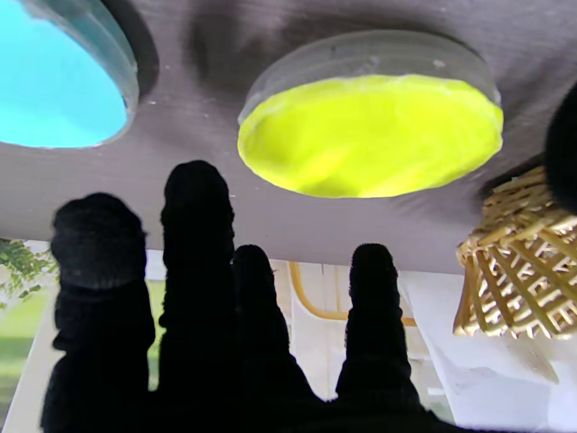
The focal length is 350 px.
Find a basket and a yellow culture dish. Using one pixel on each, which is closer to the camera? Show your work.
Basket: at (545, 281), depth ~ 13.8 cm
Yellow culture dish: at (371, 135), depth ~ 11.2 cm
Depths: 11.2 < 13.8
Closer to the camera: yellow culture dish
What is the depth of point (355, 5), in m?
0.088
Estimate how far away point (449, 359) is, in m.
0.457
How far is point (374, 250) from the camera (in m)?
0.148
